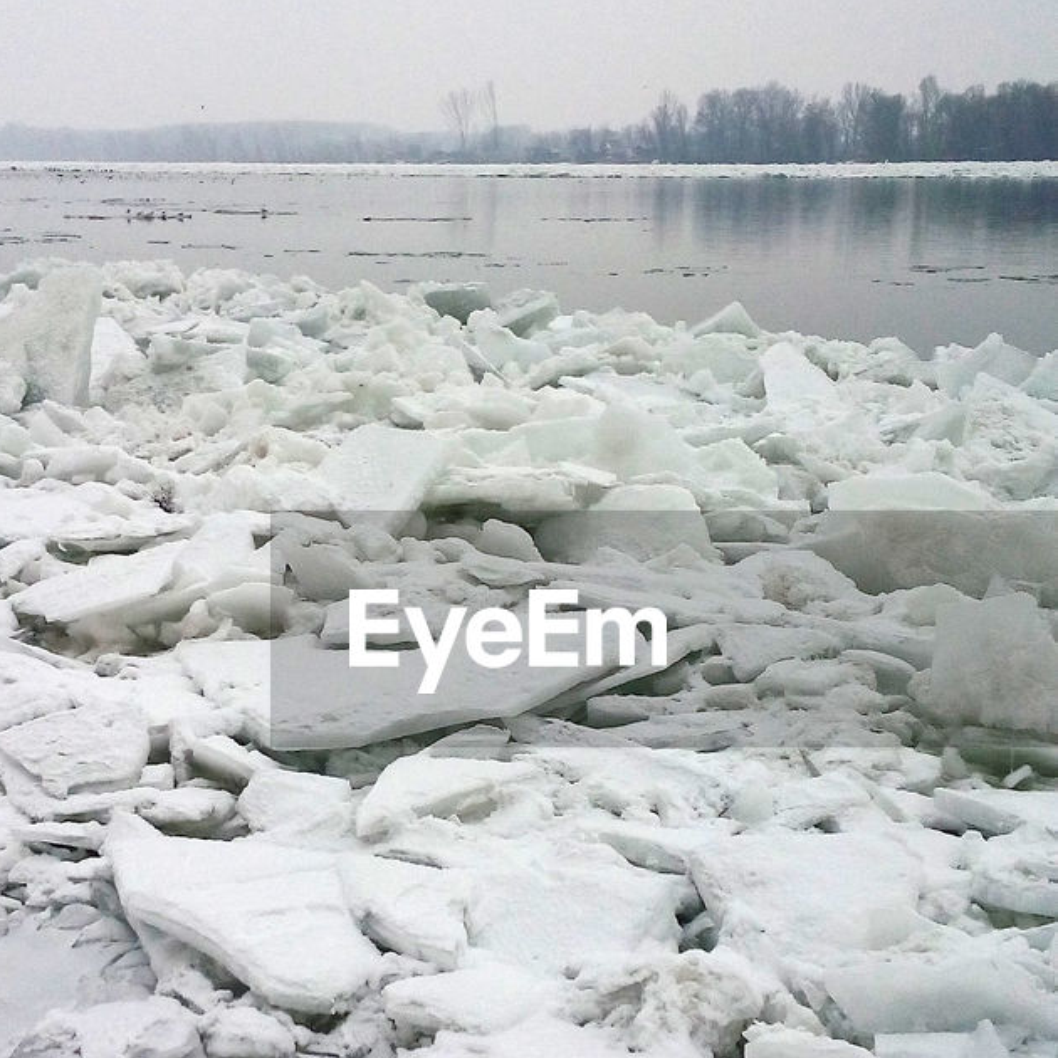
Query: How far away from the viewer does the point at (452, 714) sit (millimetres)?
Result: Depth: 3949 millimetres.
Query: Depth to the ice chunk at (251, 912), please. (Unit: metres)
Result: Roughly 3.015 metres from the viewpoint.
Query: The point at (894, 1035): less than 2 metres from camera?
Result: no
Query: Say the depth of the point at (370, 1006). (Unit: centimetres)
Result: I'd estimate 282.7 centimetres.
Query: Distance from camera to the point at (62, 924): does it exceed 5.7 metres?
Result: no
